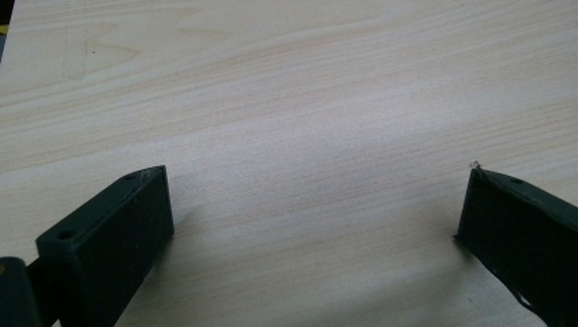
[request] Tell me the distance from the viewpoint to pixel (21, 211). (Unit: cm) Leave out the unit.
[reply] 10.7
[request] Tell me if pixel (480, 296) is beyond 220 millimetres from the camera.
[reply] no
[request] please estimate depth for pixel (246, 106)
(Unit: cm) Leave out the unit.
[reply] 12.4
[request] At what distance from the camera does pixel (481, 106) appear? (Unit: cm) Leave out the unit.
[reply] 12.2
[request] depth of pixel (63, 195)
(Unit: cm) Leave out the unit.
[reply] 10.9
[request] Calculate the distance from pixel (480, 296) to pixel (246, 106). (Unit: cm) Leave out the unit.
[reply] 10.6
